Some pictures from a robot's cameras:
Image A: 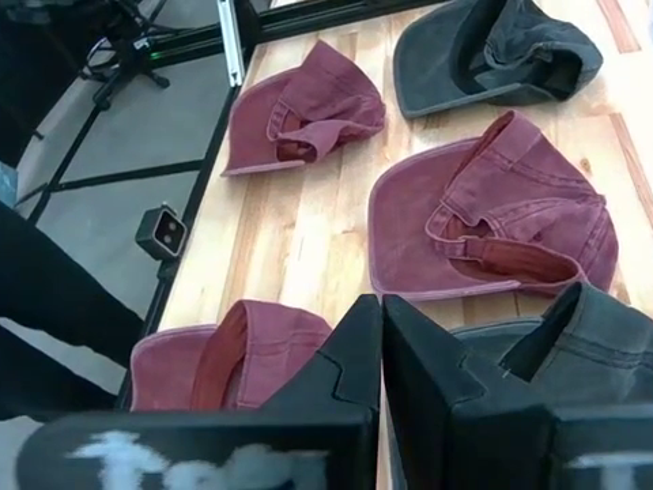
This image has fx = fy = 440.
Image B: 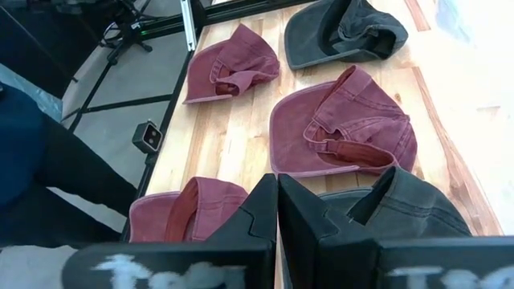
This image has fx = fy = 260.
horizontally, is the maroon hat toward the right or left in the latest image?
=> right
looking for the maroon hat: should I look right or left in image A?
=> right
